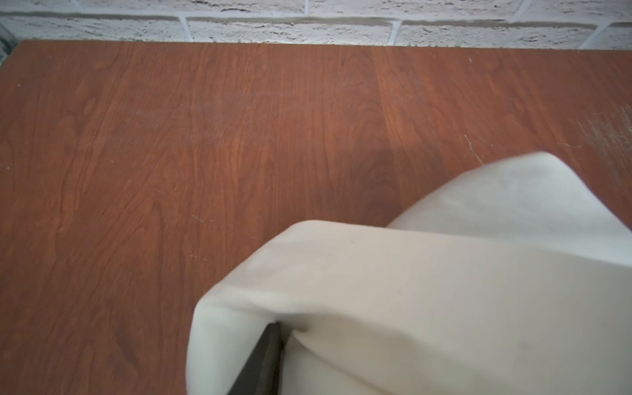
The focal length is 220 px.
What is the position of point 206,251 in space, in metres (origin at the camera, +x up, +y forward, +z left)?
(-0.047, 0.204, 0.102)

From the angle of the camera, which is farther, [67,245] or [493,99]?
[493,99]

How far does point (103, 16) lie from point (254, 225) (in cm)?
39.0

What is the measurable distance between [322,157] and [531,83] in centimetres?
31.1

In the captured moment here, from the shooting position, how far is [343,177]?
0.242 metres

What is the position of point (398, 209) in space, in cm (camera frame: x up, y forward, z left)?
(-1.2, 22.9, -8.4)

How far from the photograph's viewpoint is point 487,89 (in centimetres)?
30.6

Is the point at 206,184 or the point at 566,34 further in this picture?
the point at 566,34

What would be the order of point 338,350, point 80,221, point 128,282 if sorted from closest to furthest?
point 338,350 < point 128,282 < point 80,221

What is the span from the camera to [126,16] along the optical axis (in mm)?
327

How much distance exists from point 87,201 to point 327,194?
0.244 meters

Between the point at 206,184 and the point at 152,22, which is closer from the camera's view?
the point at 206,184

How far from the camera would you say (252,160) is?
0.808ft

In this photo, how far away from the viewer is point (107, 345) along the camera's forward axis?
171 millimetres

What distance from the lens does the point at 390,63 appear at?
0.320 meters

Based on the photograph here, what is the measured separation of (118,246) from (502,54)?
532mm

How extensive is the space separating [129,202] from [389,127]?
0.295m

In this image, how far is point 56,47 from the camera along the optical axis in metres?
0.311

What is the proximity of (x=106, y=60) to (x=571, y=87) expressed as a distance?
0.636 metres

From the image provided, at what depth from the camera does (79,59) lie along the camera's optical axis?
303mm

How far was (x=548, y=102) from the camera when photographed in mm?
301

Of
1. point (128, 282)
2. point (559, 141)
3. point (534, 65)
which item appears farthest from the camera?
point (534, 65)

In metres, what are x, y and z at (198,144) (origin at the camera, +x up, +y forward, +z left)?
(0.057, 0.253, 0.135)
